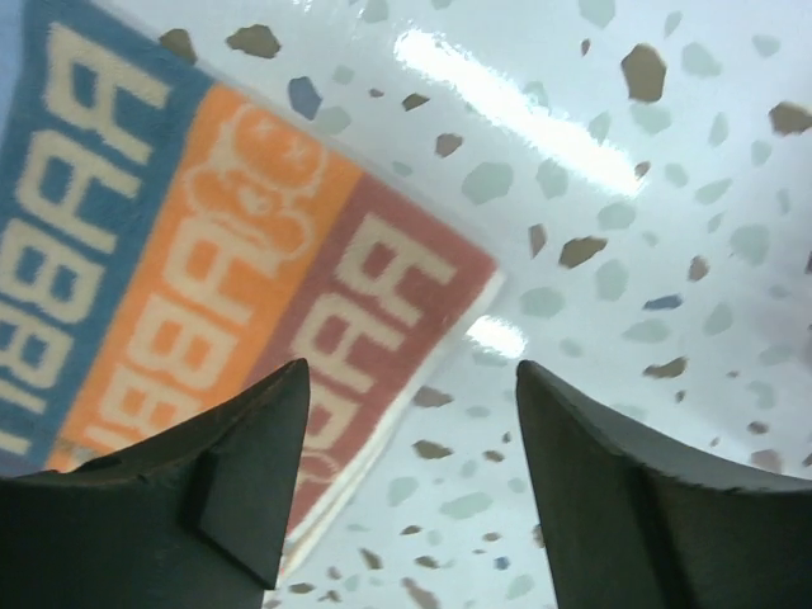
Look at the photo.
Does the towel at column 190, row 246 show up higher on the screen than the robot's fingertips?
yes
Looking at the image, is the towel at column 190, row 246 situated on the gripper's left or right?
left
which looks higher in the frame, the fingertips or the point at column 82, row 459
the fingertips
